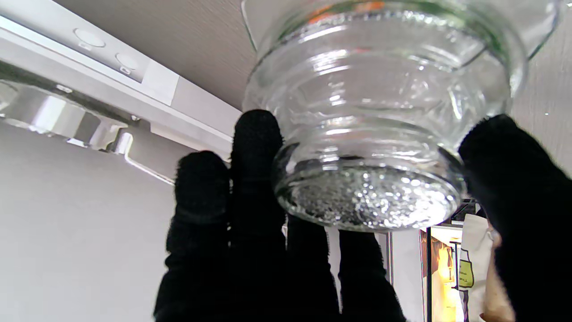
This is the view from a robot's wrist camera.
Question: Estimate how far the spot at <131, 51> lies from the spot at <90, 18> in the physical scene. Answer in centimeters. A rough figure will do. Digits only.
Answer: 5

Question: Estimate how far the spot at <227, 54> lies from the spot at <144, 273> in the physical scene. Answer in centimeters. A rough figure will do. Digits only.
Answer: 28

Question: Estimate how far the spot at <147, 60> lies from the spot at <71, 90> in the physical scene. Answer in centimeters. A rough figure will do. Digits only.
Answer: 11

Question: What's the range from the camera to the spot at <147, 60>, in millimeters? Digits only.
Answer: 334

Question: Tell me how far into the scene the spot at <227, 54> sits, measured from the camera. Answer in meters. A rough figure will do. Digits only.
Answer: 0.30

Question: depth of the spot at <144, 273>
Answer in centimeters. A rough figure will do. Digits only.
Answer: 28

